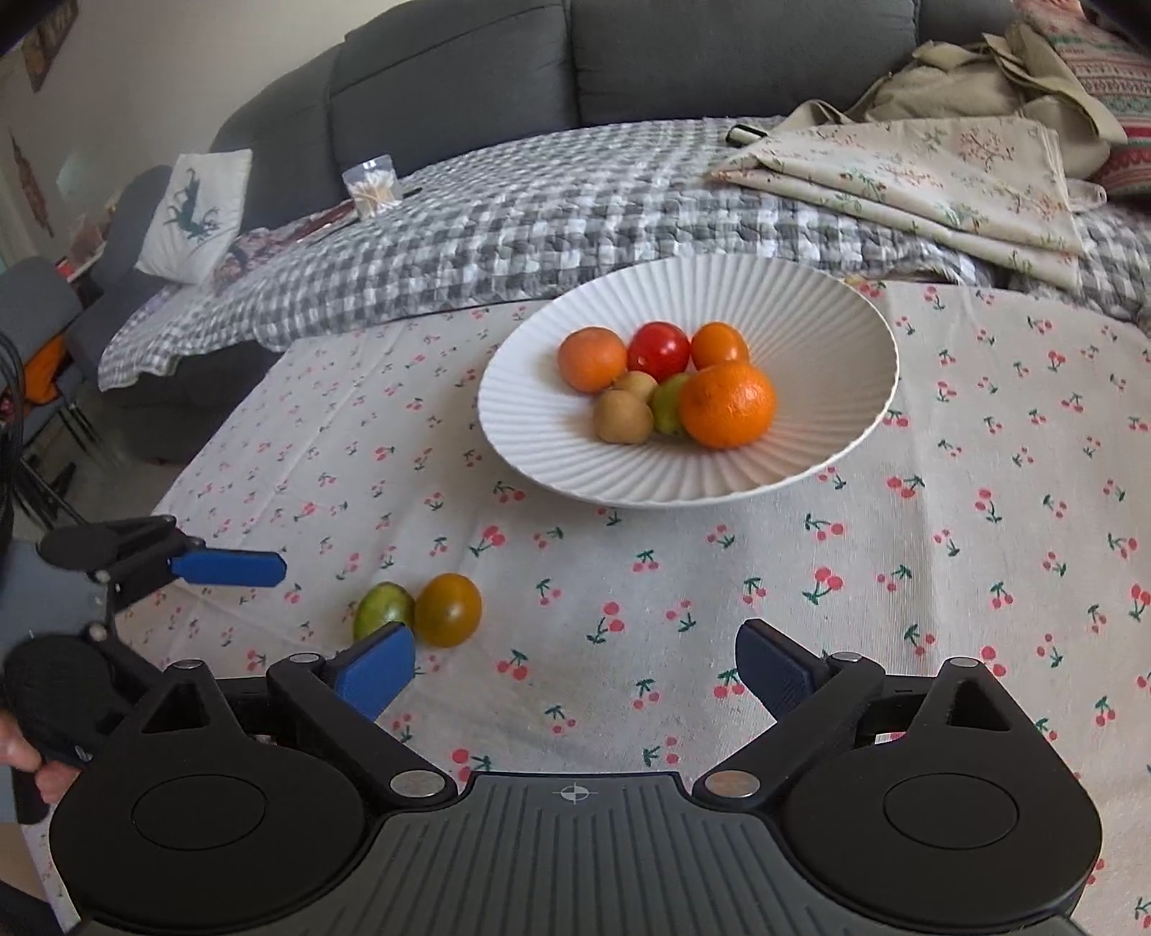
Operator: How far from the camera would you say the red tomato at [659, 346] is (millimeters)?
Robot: ~273 millimeters
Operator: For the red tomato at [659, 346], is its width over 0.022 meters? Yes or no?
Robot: Yes
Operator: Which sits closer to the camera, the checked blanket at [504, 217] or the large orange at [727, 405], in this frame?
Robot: The large orange
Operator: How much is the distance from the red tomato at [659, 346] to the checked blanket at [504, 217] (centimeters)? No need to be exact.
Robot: ~26 centimeters
